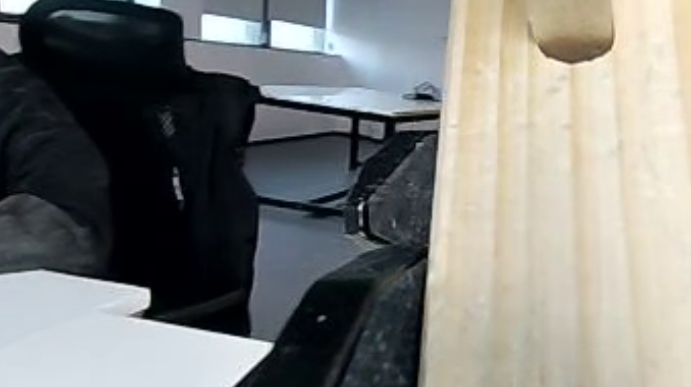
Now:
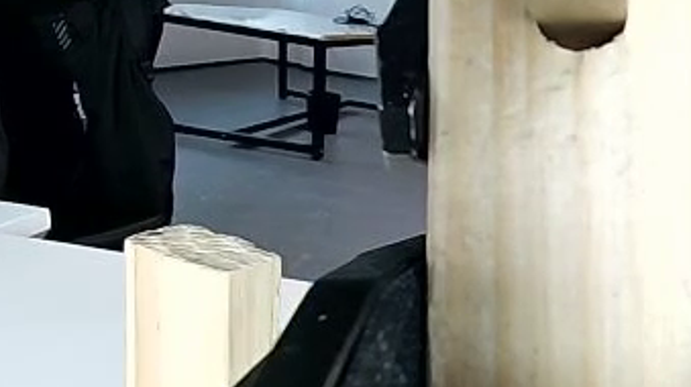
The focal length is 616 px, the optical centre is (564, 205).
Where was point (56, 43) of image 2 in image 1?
[161, 132]
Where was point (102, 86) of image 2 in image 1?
[199, 170]
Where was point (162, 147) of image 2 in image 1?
[247, 226]
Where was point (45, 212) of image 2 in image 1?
[146, 293]
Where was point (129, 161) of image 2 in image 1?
[217, 239]
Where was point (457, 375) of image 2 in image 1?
moved
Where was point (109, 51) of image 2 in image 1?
[206, 139]
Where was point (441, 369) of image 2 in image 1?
moved
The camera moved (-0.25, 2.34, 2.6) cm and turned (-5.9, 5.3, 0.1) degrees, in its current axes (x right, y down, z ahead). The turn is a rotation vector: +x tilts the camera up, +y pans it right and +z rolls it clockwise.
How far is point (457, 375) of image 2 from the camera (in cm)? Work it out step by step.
In image 1: it moved, so can't triangulate
Estimated depth ≈ 7.5 cm
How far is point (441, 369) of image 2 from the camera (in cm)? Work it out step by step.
In image 1: it moved, so can't triangulate
Estimated depth ≈ 7.5 cm
